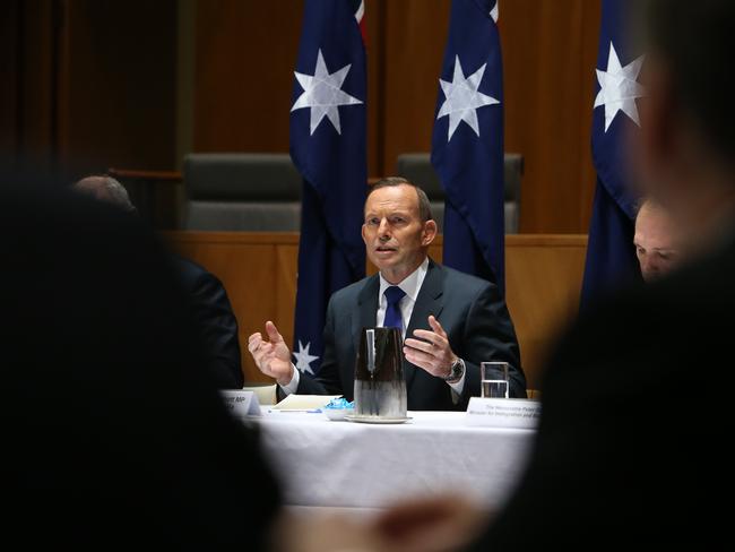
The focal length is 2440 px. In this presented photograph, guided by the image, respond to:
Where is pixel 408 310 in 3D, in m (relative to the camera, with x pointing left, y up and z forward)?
(-0.15, -0.13, 9.11)

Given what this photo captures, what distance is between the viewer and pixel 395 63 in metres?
17.7

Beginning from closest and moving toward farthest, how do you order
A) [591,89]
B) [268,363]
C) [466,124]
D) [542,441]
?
[542,441] → [268,363] → [466,124] → [591,89]

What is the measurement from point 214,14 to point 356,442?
42.8 ft

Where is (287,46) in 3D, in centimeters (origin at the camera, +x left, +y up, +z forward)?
(60, 172, 1831)

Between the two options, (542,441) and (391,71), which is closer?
(542,441)

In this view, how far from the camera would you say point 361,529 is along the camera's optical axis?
7.07 feet

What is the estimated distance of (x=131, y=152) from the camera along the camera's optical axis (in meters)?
18.3

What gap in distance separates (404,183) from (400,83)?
809 centimetres

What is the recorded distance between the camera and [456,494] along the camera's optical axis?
2195 millimetres

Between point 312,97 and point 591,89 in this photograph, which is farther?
point 591,89

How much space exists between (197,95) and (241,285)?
630 cm

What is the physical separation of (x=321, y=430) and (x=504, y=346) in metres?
2.86

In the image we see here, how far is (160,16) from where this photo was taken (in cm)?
1900

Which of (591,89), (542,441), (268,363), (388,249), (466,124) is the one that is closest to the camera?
(542,441)

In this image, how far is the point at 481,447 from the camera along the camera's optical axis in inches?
225

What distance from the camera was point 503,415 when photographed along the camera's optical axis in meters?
5.95

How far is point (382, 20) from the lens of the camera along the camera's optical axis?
17.9 m

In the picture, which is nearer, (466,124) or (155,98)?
(466,124)

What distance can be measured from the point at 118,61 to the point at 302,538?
1616cm

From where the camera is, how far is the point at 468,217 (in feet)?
36.4

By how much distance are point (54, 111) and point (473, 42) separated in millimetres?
6339

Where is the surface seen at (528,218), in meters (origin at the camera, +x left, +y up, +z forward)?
(-1.14, 0.40, 17.27)
